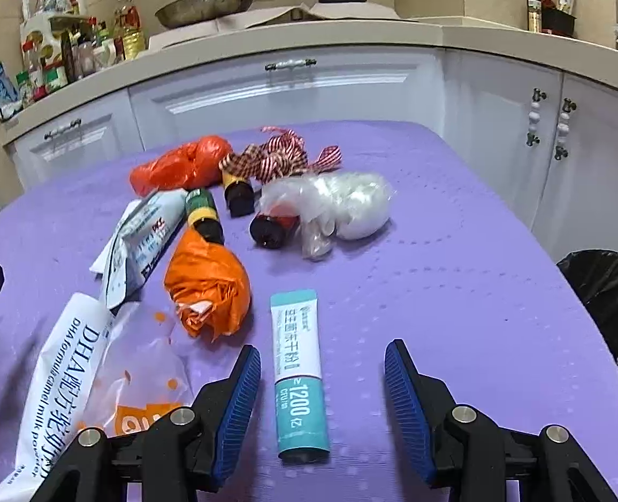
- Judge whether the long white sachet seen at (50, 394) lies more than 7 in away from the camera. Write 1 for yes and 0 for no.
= 0
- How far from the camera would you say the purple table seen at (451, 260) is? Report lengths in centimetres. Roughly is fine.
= 18
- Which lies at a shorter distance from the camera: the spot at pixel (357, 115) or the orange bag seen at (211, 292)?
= orange bag seen at (211, 292)
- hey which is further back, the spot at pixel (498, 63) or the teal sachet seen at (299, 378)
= spot at pixel (498, 63)
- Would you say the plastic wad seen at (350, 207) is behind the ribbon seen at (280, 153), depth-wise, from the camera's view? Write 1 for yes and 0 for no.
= 0
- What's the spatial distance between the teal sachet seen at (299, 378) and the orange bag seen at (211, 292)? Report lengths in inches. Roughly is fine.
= 2
